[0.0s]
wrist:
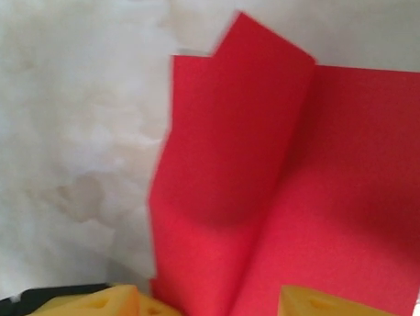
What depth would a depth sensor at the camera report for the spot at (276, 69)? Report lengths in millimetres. About 110 mm.
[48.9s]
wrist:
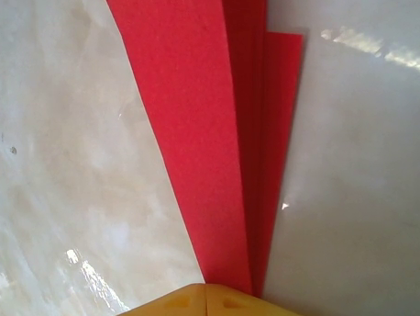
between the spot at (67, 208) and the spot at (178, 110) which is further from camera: The spot at (67, 208).
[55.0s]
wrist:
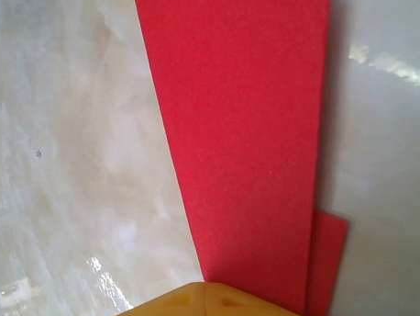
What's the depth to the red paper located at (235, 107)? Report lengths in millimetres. About 78 mm.
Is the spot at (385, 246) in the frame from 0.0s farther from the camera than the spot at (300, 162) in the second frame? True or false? True.
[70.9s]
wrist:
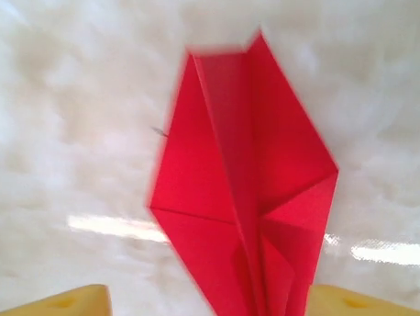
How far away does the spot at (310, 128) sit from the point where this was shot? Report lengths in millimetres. About 199 mm.
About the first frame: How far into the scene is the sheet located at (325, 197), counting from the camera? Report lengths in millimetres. About 112 mm.
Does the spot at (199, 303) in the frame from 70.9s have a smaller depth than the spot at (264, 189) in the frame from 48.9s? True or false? False.
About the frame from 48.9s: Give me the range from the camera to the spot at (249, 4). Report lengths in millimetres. About 68 mm.
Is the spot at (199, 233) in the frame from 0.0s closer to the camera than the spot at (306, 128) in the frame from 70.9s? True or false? True.
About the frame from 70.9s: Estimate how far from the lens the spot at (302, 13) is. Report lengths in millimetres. About 217 mm.
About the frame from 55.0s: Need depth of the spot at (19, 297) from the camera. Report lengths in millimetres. About 198 mm.
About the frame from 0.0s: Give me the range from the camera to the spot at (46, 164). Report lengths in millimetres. About 197 mm.
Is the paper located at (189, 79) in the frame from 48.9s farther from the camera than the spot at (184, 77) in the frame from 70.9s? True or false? False.
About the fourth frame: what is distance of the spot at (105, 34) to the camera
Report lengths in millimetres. About 236 mm.
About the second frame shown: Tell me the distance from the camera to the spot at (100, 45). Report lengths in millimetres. About 100 mm.
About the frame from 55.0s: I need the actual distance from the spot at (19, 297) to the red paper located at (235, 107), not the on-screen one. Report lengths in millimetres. About 187 mm.
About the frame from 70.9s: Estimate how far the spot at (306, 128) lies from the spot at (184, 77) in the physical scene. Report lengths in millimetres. About 80 mm.
